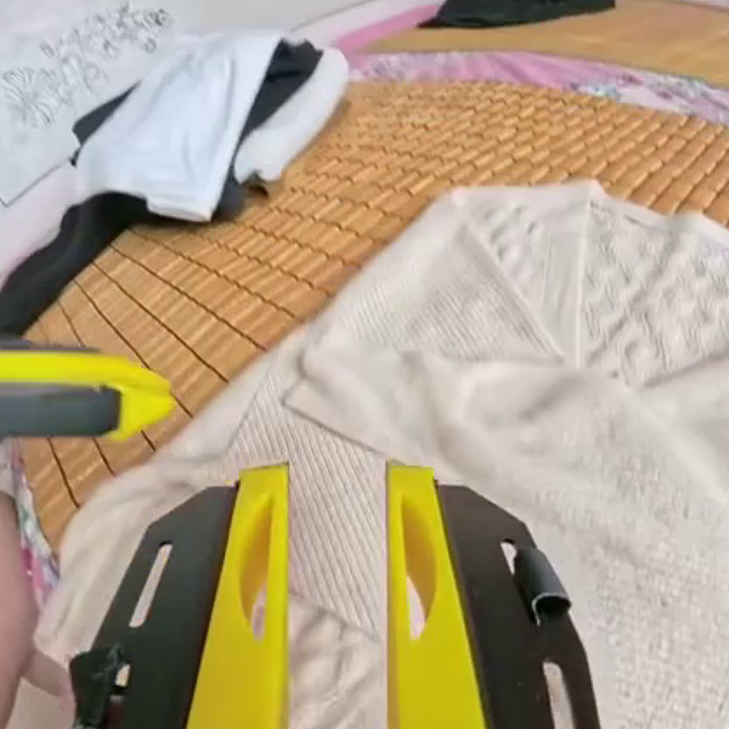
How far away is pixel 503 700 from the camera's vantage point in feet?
0.19

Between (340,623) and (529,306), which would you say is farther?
(529,306)

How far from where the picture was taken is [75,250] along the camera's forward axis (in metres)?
0.75

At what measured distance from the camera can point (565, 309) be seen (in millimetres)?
365

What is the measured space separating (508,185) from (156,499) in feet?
1.55

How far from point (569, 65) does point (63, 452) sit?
3.305 ft

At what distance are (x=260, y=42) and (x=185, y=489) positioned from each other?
592mm

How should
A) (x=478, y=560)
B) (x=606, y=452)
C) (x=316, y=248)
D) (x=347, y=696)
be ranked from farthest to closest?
1. (x=316, y=248)
2. (x=606, y=452)
3. (x=347, y=696)
4. (x=478, y=560)

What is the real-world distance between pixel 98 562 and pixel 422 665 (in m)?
0.33

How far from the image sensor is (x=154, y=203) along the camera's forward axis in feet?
1.85

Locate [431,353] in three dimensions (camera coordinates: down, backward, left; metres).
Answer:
(-0.009, -0.361, -0.049)

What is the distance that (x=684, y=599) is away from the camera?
0.629 feet

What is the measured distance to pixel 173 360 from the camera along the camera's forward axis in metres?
0.47

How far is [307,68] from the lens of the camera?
2.170ft

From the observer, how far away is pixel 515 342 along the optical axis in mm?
350

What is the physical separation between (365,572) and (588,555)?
121 mm

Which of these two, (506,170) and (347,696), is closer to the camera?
(347,696)

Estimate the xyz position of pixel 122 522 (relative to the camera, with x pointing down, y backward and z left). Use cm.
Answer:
(11.3, -32.6, 18.2)

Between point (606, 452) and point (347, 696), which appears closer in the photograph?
point (347, 696)

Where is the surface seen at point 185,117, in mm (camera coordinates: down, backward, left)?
(-325, -576, 221)

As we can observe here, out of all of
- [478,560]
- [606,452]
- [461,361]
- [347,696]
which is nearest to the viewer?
[478,560]

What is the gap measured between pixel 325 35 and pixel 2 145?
0.92 m

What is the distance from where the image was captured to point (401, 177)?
0.59 meters
